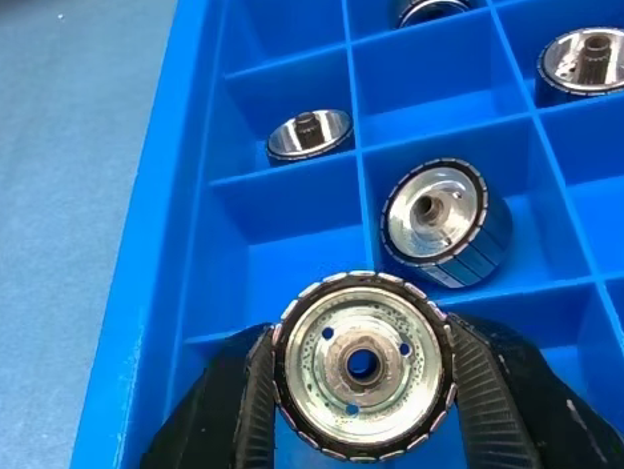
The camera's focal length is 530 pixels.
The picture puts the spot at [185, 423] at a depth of 3.0 inches.
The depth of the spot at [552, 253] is 5.7 inches.
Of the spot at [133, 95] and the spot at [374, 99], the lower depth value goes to the spot at [374, 99].
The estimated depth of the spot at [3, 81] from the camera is 13.5 inches.
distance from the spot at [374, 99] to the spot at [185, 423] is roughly 6.3 inches
